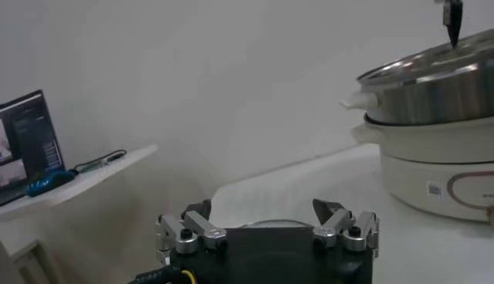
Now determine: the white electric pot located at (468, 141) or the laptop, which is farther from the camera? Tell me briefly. The laptop is the more distant one.
